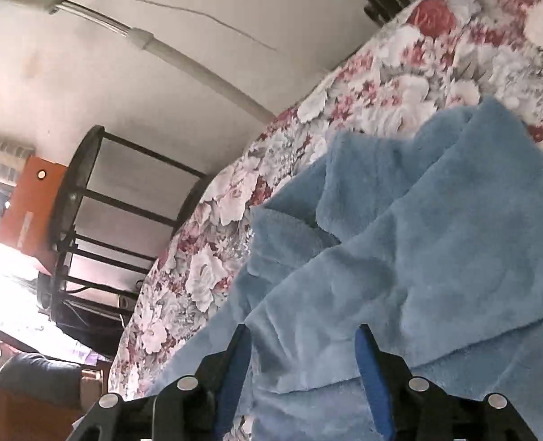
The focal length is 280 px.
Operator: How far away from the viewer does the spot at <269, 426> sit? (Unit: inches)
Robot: 8.5
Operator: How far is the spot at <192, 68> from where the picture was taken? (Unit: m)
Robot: 0.480
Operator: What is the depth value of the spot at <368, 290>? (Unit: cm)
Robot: 18.4
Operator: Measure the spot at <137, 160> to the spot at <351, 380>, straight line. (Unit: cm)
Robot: 88.1
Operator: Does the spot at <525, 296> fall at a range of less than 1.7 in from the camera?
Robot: No.
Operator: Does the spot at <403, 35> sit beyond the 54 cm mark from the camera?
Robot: No.
